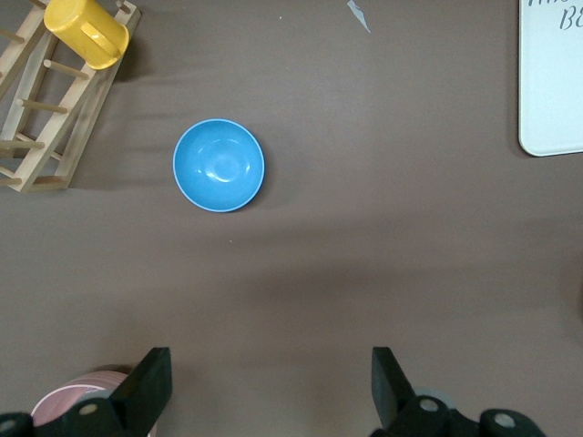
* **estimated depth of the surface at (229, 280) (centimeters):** 60.3
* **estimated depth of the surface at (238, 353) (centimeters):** 62.7
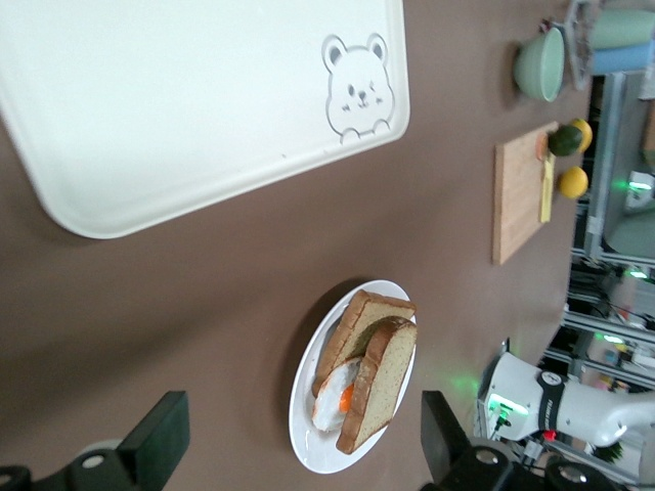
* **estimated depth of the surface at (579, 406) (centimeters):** 80.3
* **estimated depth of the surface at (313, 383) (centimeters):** 42.1
